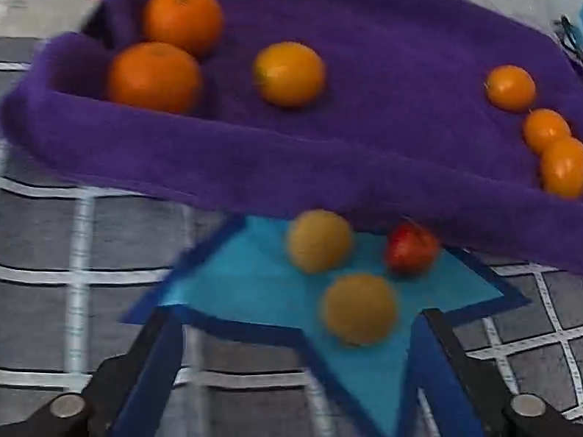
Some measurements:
If the small red fruit at pixel (412, 249) and the small orange fruit at pixel (155, 76) swapped places, which way would the small orange fruit at pixel (155, 76) have to move across the image, left or right?

Right.

If the box drawn around the small orange fruit at pixel (155, 76) is expanded until it covers the small red fruit at pixel (412, 249) too, which vertical edge of the box stays where it was, the left or right one?

Left.

